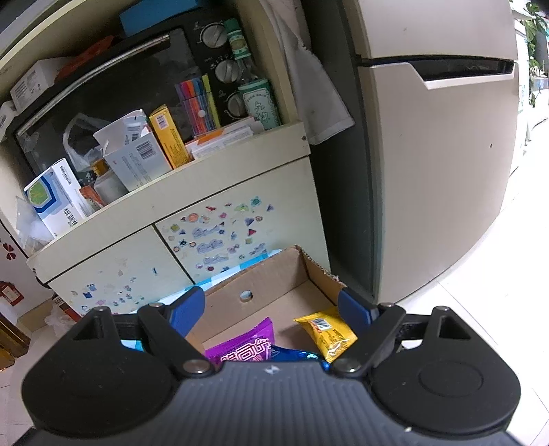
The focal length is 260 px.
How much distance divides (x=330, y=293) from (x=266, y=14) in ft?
1.297

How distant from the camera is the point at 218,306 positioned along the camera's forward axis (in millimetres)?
324

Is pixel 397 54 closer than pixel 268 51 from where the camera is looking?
Yes

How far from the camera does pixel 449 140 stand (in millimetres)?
333

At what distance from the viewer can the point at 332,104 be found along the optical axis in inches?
14.59

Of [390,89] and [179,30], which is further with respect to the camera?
[179,30]

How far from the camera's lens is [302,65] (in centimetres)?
32.9

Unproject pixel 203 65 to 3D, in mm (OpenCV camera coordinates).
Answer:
(-110, -265, 337)

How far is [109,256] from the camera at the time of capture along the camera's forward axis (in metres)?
0.359

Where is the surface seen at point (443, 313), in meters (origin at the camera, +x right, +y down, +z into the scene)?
(0.062, 0.030, 0.074)

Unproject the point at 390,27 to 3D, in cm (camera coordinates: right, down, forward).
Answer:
(14.4, -24.7, 21.0)

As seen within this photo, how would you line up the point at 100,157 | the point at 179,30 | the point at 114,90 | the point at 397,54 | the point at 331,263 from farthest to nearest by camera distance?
the point at 331,263, the point at 100,157, the point at 114,90, the point at 179,30, the point at 397,54

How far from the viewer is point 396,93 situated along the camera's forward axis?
265mm

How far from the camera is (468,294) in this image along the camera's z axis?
529 millimetres

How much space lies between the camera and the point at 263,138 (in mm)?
353

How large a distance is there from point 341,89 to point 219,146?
0.210m

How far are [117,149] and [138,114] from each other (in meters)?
0.056

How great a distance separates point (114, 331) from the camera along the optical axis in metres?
0.065

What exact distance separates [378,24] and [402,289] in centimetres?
54.4

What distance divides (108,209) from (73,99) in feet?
0.742

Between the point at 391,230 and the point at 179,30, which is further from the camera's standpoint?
the point at 391,230

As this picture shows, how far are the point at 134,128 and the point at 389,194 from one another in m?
0.365

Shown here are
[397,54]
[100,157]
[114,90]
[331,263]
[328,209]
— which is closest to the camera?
[397,54]
